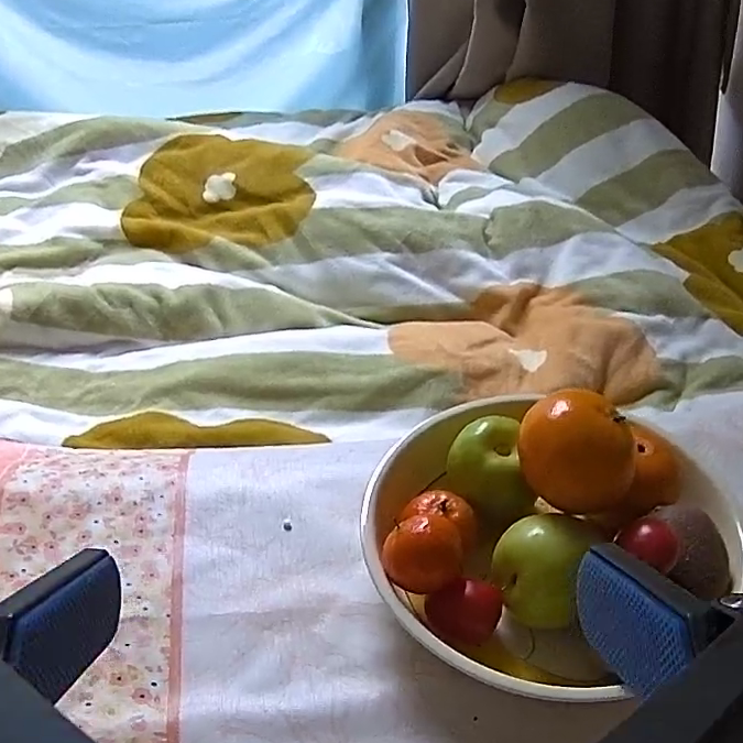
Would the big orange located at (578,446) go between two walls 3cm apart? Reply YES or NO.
NO
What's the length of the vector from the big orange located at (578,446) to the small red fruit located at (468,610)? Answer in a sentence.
Measured point to point, the big orange located at (578,446) and the small red fruit located at (468,610) are 8.8cm apart.
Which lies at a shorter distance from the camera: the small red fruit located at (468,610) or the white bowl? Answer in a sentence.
Of the small red fruit located at (468,610) and the white bowl, the shallower in depth is the small red fruit.
